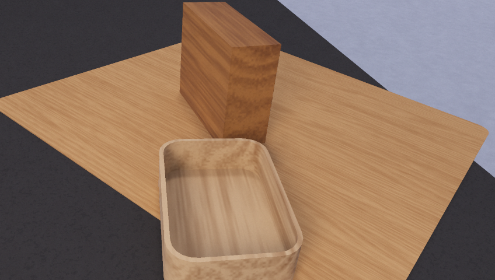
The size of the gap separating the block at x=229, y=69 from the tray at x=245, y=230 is 24mm.
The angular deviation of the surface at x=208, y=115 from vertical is 0°.
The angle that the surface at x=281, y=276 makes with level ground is 90°.
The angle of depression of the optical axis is 32°.
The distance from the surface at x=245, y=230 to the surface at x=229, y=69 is 107mm.
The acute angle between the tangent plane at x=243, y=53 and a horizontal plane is 90°.
